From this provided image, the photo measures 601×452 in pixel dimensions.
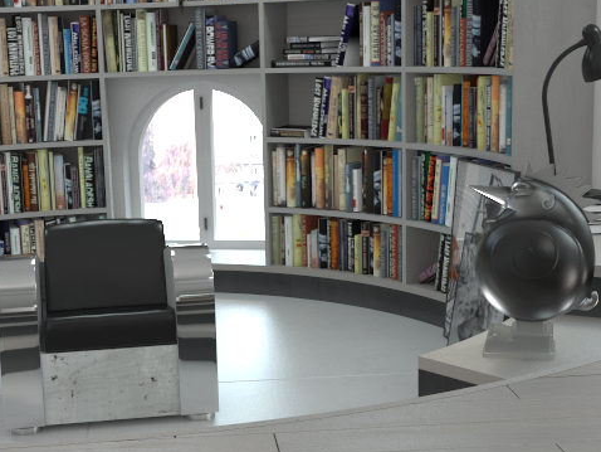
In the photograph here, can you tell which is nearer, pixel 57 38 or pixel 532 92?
pixel 532 92

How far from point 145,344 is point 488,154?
1.86 m

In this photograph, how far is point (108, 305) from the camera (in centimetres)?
454

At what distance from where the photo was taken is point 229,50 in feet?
20.6

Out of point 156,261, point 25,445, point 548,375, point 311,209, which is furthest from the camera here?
point 311,209

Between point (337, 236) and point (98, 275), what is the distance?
74.8 inches

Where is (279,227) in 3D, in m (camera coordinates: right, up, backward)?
(-0.12, -0.01, -6.33)

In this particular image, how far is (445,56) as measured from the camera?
17.8ft

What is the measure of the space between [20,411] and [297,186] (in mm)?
2510

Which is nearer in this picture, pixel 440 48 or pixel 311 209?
pixel 440 48

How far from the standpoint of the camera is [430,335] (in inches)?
215

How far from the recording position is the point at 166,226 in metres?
30.1

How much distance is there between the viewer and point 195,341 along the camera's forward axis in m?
4.22

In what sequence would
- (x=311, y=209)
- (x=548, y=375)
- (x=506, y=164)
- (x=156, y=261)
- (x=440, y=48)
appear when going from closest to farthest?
(x=548, y=375) < (x=156, y=261) < (x=506, y=164) < (x=440, y=48) < (x=311, y=209)

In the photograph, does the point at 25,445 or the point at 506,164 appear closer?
the point at 25,445

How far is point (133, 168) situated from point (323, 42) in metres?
1.55

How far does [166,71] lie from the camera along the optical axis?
629 cm

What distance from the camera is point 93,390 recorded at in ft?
13.7

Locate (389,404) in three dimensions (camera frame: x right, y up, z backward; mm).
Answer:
(184, -373, -2336)

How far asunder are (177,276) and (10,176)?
7.98 feet

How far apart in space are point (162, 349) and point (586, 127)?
6.74 feet

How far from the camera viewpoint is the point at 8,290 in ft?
13.4

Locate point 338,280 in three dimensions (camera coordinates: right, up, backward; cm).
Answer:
(21, -30, -613)
